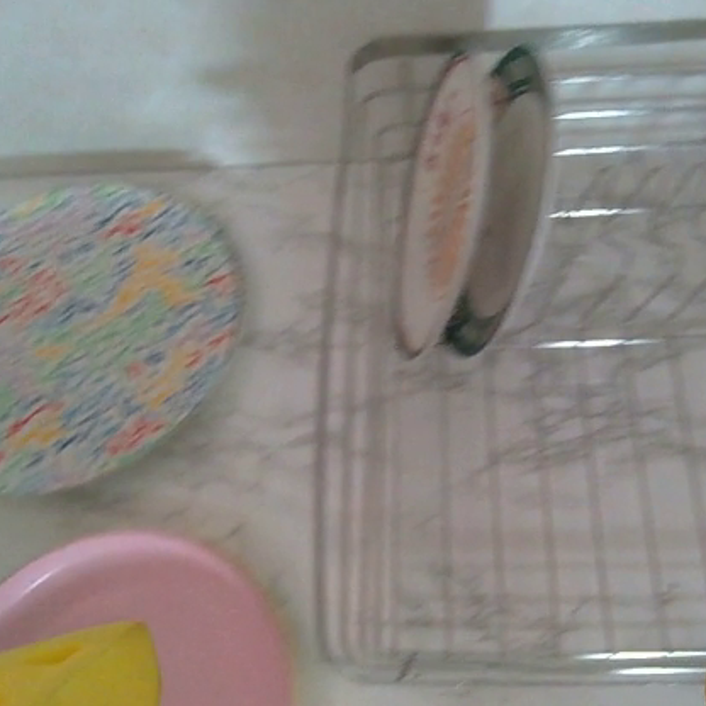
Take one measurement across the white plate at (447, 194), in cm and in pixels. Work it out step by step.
True span ≈ 16.7 cm
Edge pixels: (418, 353), (470, 57)
Span in pixels = √((470 − 418)² + (353 − 57)²) = 301 px
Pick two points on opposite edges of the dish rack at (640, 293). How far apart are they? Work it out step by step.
True span ≈ 41.3 cm
Edge pixels: (636, 26), (646, 680)
Span in pixels = √((646 − 636)² + (680 − 26)²) = 654 px
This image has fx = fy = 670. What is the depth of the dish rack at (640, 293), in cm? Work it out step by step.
Distance from the camera = focal length × true span / span in pixels = 670 × 41.3 / 654 = 42.3 cm
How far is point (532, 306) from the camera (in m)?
0.484
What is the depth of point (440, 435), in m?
0.448
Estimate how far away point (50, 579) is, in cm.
39.2
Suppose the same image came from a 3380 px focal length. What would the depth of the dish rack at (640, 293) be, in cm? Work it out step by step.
Distance from the camera = focal length × true span / span in pixels = 3380 × 41.3 / 654 = 213.4 cm
